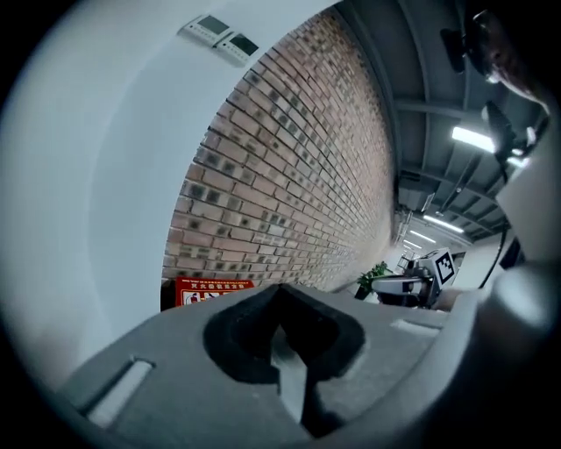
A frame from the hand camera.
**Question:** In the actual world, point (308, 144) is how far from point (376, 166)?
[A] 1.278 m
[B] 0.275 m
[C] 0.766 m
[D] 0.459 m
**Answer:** A

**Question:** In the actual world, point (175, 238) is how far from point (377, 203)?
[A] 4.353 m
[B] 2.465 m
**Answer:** B

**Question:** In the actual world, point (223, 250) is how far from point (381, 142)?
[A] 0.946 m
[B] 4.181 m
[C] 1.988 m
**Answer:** C

